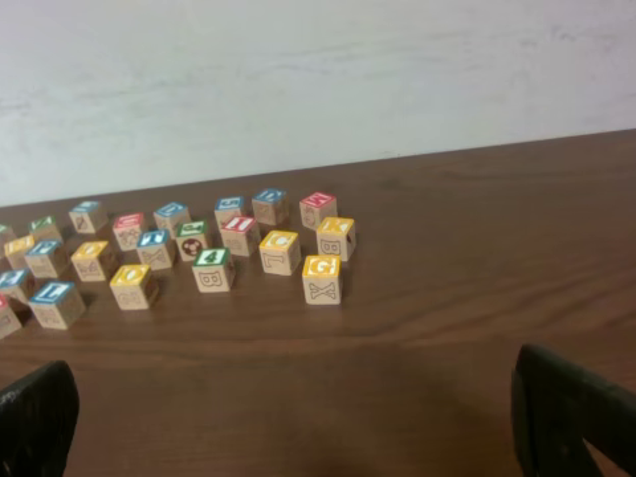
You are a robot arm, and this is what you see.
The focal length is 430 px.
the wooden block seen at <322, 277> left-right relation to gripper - right
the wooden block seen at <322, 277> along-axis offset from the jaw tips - 9.2 inches
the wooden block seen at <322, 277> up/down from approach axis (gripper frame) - down by 4.1 inches
